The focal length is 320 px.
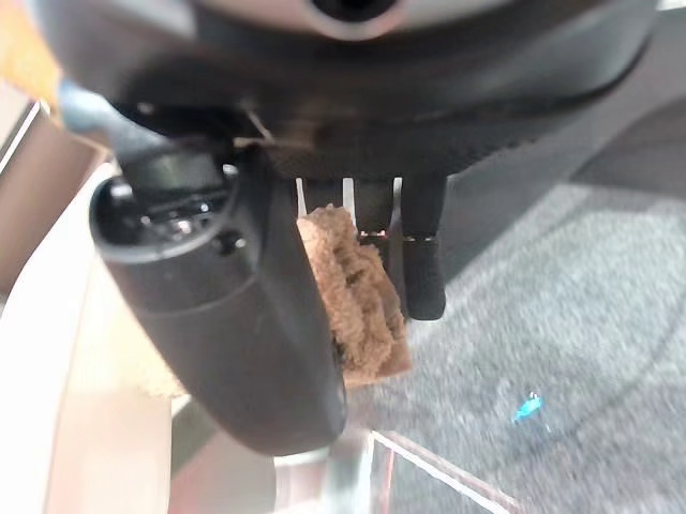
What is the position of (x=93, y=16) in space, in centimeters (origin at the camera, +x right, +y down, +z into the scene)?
(-3.2, -3.2, 4.1)

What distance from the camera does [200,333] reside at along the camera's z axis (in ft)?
0.213

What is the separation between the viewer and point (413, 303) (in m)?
0.136

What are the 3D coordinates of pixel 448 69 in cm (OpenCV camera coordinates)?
(1.6, -2.9, 4.8)

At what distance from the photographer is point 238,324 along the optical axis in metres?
0.065

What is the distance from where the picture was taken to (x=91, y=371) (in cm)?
15.3

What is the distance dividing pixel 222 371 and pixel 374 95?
0.062 meters

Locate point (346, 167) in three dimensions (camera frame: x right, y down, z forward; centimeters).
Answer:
(0.1, -2.3, 7.3)

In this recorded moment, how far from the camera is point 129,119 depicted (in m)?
0.054

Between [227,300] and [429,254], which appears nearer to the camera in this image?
[227,300]

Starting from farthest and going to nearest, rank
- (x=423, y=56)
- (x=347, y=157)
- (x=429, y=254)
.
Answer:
(x=429, y=254), (x=347, y=157), (x=423, y=56)

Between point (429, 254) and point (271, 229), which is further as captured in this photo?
point (429, 254)

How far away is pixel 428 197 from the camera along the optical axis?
0.388ft

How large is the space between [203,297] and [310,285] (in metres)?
0.025

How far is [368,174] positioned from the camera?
0.076 metres

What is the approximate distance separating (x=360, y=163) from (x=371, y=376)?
0.205 ft

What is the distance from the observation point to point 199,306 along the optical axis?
61mm

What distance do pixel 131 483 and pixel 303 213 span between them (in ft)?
0.528

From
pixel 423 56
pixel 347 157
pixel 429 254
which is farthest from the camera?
pixel 429 254

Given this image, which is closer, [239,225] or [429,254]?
[239,225]

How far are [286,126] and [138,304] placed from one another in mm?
42

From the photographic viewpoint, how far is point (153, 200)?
6.1cm

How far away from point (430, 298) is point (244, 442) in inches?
3.40
